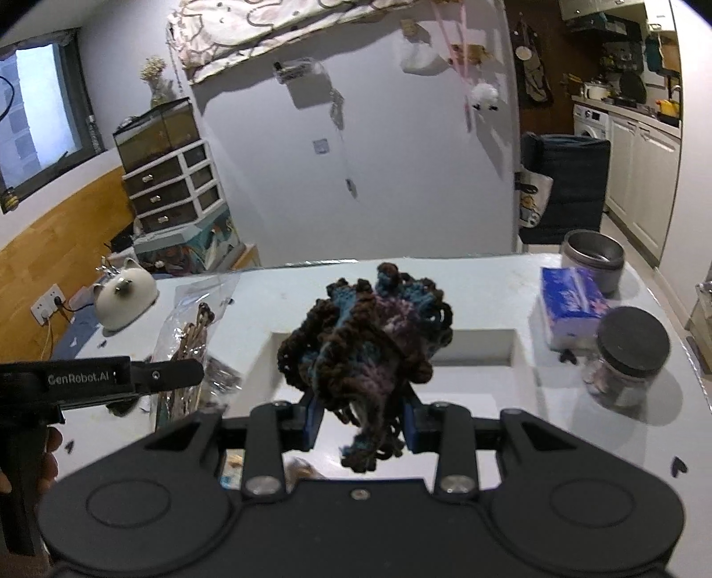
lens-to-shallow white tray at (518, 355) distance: 0.346 metres
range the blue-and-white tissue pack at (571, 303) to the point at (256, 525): 0.418 metres
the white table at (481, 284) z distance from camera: 0.510 metres
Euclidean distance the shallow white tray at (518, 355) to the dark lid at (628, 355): 0.130 metres
